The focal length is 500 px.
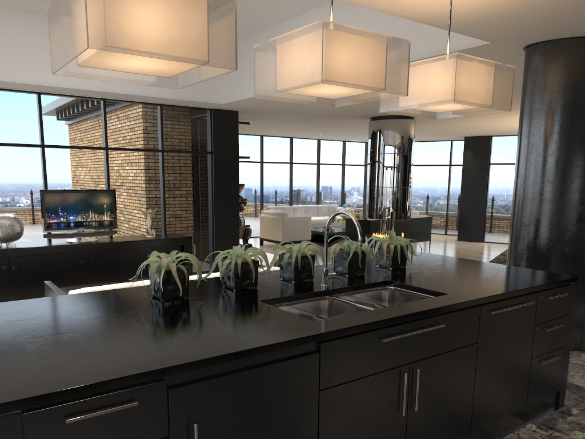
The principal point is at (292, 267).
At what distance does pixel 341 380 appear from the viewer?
6.59 ft

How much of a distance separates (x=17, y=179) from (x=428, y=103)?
6049 millimetres

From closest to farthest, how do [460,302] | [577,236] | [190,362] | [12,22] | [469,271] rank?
1. [190,362]
2. [460,302]
3. [469,271]
4. [577,236]
5. [12,22]

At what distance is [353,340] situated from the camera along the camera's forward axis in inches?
79.4

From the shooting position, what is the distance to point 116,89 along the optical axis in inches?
268

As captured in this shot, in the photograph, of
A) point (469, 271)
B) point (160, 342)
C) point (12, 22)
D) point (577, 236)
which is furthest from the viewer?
point (12, 22)

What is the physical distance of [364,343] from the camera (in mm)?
2055

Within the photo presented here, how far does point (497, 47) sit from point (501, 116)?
508 centimetres

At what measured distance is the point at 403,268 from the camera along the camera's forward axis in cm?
329

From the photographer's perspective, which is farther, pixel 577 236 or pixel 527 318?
pixel 577 236

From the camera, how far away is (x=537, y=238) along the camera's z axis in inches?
167

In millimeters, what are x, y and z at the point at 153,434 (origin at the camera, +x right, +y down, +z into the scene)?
(-430, 514, 1559)

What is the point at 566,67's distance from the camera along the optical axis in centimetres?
396

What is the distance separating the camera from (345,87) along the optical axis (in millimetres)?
2404

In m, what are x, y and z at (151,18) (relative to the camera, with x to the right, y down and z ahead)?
(-0.47, -0.84, 1.70)

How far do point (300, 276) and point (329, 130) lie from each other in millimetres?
9712

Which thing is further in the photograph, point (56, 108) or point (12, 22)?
point (56, 108)

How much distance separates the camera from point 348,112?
8.54 m

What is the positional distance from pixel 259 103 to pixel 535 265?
4907 millimetres

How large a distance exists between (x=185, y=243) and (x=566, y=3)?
18.7 ft

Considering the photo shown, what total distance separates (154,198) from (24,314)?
6122mm

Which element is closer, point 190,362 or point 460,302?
point 190,362

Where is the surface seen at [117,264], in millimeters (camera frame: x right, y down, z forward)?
(-2464, -49, 7121)
